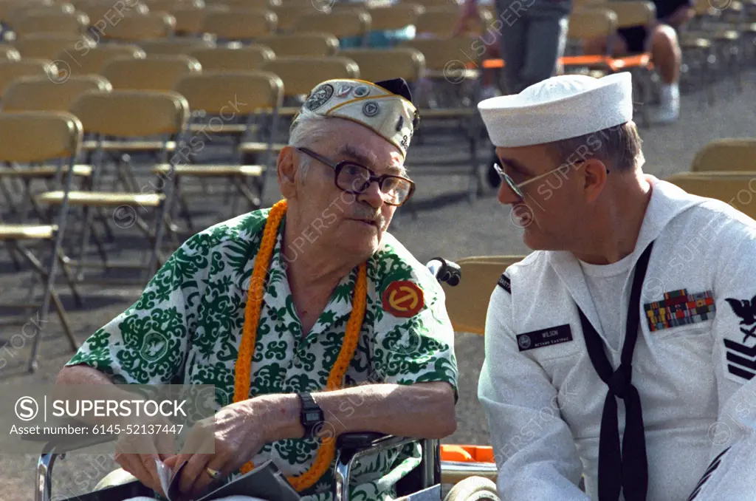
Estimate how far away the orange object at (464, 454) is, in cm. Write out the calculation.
Endpoints: (440, 452), (493, 454)
Physical size ≈ 14.9 cm
Apparent size = √((493 - 440)² + (454 - 452)²) = 53 px
Focal length ≈ 1200 px
Depth = focal length × physical size / apparent size = 1200 × 14.9 / 53 = 337.4 cm
